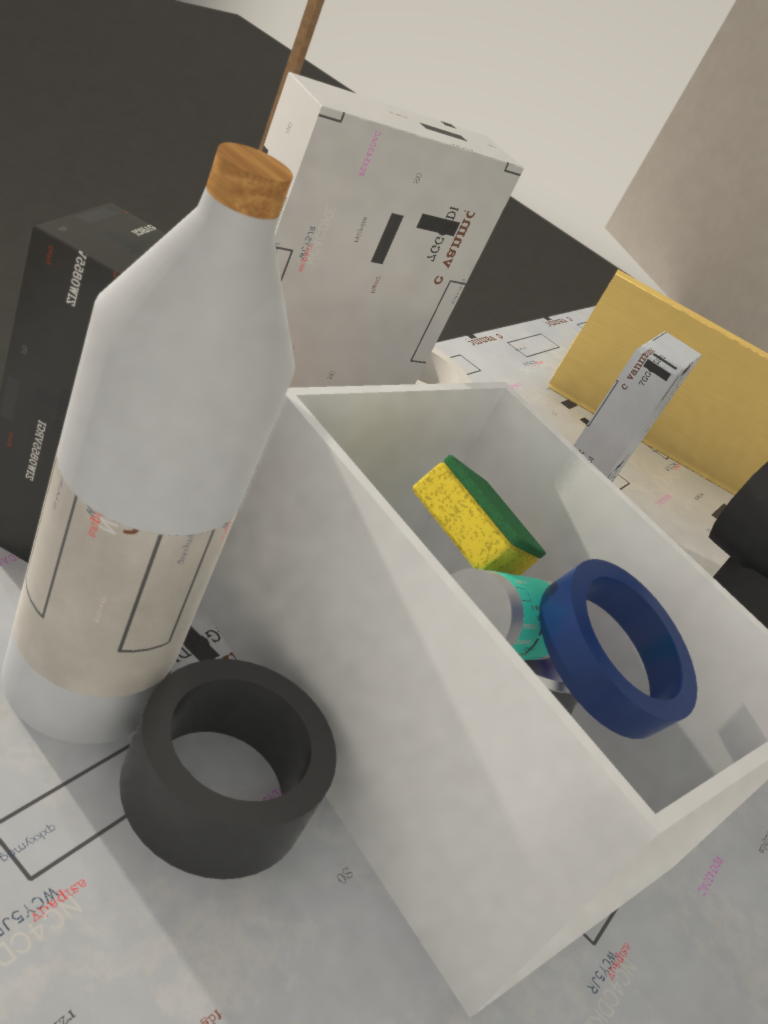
Prompt: Find the depth of the sponge seen at x=477, y=519. Reply in plain English.
Response: The picture puts the sponge seen at x=477, y=519 at a depth of 0.508 m.

Prompt: whats closer to the camera the laptop seen at x=706, y=404 or the box seen at x=376, y=230
Reply in plain English.
Response: Of the two, the laptop seen at x=706, y=404 and the box seen at x=376, y=230, the one nearest the camera is the box.

Prompt: In terms of distance to the camera, which is greater: pixel x=752, y=666 or pixel x=725, y=100? Reply in plain English.
Response: Checking pixel x=752, y=666 against pixel x=725, y=100, the farther from the camera turns out to be pixel x=725, y=100.

Prompt: As seen in the photo, which lies farther from the camera: pixel x=598, y=938 or pixel x=521, y=831? Reply in plain English.
Response: For pixel x=598, y=938 versus pixel x=521, y=831, the deeper object is pixel x=598, y=938.

Prompt: Estimate depth: pixel x=611, y=559. Reply in plain English.
Response: As far as I can tell, pixel x=611, y=559 is 0.592 m from the camera.

Prompt: How far from the camera would you say pixel x=22, y=243 is? Reply in plain English.
Response: Pixel x=22, y=243 sits 2.580 m from the camera.

